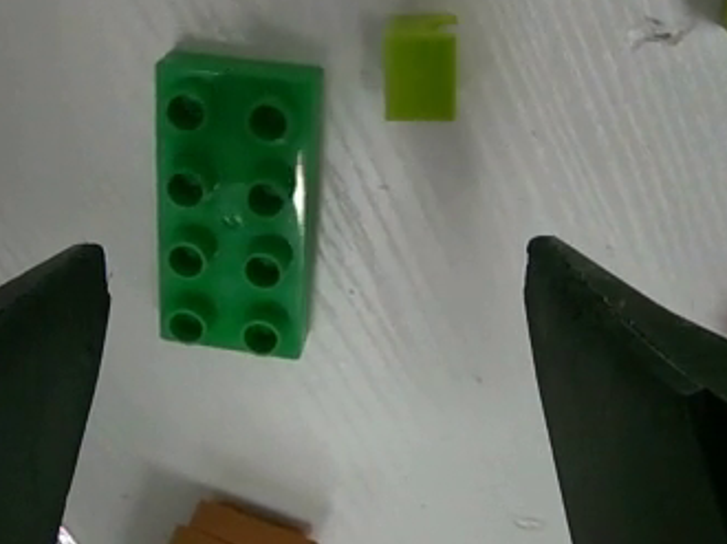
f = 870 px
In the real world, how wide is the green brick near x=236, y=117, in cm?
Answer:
about 3.2 centimetres
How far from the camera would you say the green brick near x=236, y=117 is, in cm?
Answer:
about 16.7 centimetres
